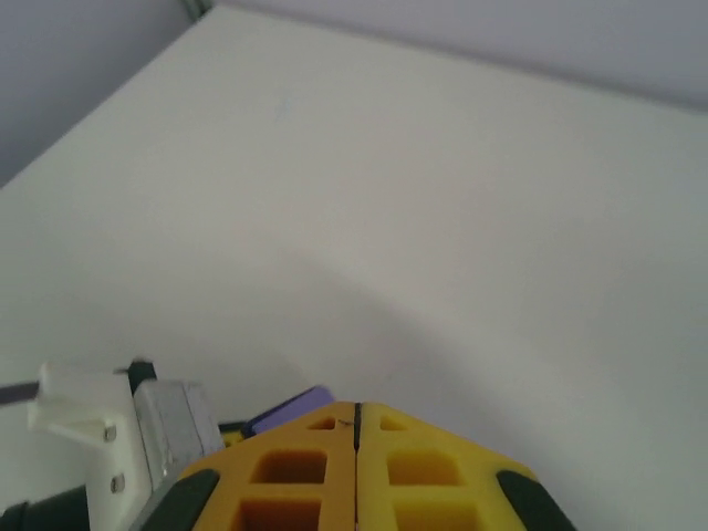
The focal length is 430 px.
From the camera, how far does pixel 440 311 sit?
31.6cm

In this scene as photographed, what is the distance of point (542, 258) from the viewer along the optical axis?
31.9 cm

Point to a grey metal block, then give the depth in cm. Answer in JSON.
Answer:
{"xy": [172, 415], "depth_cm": 15.6}

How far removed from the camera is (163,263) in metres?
0.401

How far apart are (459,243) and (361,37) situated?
0.320m

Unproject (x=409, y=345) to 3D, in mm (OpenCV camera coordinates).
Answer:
(38, 58, 308)

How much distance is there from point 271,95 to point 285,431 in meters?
0.483

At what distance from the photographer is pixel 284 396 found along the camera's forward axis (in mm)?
310

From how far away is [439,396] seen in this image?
0.938 ft

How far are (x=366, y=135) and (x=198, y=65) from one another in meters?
0.293

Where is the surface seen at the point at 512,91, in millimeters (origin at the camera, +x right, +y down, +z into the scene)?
(150, -167, 413)

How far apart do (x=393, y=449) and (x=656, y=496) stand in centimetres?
24.6

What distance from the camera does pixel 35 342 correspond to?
387mm

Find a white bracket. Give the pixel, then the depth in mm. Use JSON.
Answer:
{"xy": [84, 415], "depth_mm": 153}

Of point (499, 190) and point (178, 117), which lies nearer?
point (499, 190)

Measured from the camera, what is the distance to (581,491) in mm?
242

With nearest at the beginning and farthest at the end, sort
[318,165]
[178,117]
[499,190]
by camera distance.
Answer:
[499,190] → [318,165] → [178,117]

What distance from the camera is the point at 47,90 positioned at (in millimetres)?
561

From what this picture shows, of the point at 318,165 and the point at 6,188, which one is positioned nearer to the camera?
the point at 318,165
